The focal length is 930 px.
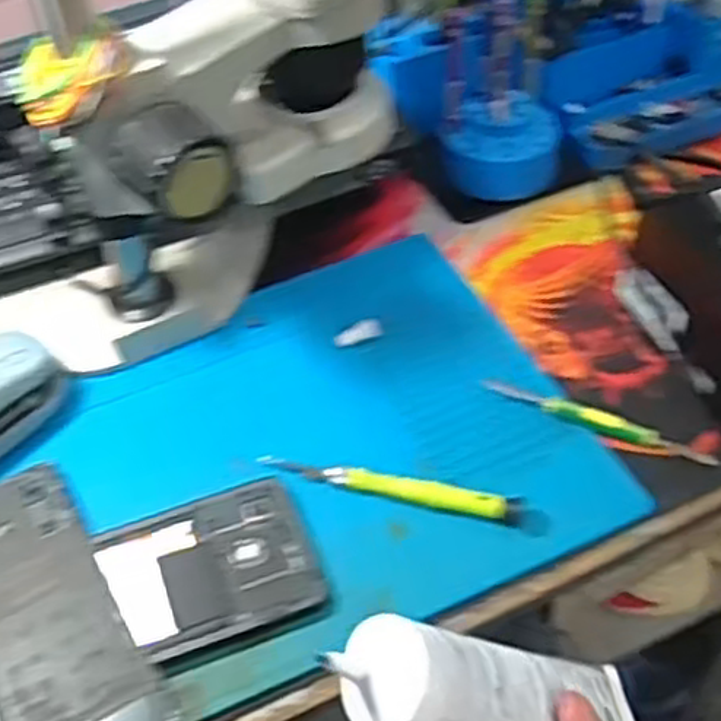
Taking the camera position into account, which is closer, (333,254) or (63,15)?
(63,15)

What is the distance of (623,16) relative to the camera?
25.67 inches

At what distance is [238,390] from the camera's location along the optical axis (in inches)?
21.27

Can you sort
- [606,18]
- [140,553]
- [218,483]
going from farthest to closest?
[606,18]
[218,483]
[140,553]

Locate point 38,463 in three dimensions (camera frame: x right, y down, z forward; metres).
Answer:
(-0.173, 0.056, 0.494)

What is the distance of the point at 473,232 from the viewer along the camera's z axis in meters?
0.613

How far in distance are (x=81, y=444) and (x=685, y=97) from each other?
1.571 ft

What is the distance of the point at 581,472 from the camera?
0.495 meters

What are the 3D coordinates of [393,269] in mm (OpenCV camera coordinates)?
(20, -58, 585)

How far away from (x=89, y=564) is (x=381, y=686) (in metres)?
0.206

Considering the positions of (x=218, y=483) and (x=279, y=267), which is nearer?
(x=218, y=483)

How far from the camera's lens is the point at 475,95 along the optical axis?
59.8cm

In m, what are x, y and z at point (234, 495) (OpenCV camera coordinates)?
(-0.065, 0.069, 0.483)

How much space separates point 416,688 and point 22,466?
10.95 inches

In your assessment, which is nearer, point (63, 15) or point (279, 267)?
point (63, 15)

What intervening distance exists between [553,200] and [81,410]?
12.96 inches

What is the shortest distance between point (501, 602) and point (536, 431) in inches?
3.66

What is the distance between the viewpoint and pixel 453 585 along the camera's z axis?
18.16 inches

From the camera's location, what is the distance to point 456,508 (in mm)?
478

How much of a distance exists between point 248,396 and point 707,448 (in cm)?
24.7

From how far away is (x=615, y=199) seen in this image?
55.4 centimetres

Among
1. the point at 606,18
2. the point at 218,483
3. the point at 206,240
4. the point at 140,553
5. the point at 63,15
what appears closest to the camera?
the point at 63,15

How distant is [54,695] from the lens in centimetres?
41.6
